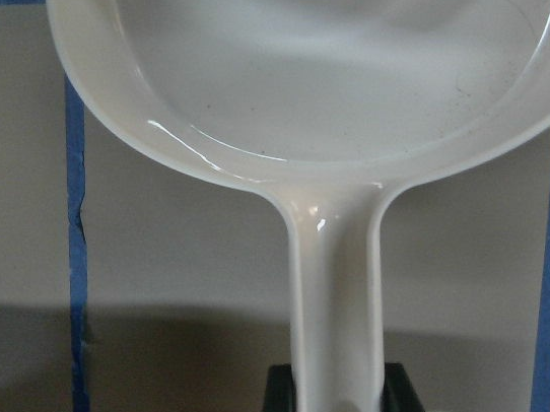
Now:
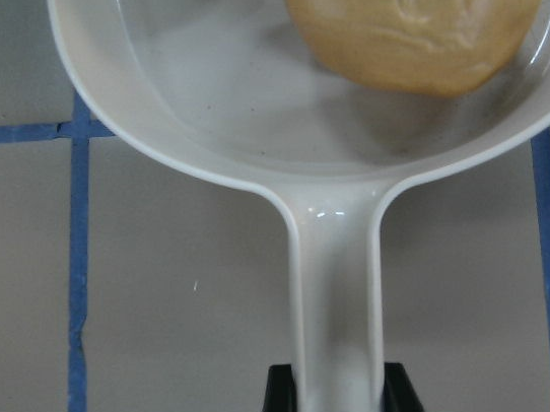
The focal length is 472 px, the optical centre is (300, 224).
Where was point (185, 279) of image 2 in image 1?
hidden
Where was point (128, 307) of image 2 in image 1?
[125, 190]
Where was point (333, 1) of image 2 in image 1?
out of view
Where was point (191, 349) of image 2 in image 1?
[188, 238]
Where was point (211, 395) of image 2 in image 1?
[206, 283]
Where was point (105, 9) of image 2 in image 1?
out of view
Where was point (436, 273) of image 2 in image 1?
hidden
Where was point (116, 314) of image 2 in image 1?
[113, 194]
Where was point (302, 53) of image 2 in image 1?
out of view
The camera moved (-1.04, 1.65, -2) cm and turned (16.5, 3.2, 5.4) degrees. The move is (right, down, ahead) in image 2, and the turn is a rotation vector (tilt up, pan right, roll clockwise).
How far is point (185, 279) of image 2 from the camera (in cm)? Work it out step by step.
Same point in image 1: hidden, so can't triangulate
Depth by eye ≈ 26.1 cm
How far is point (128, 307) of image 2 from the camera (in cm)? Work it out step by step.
Same point in image 1: (125, 190)
Lens distortion: small
Corrected for the turn = (125, 190) rotated by (-16.5, -3.2, -5.4) degrees = (93, 347)
Disparity in y = 347 − 307 = 40 px
Pixels from centre = 347 − 224 = 123 px
Depth = (focal length × move down − pixels from centre × move ahead) / disparity = (472 × 1.65 − 123 × (-2)) / 40 = (778.8 − (-246)) / 40 = 1024.8 / 40 = 25.6 cm
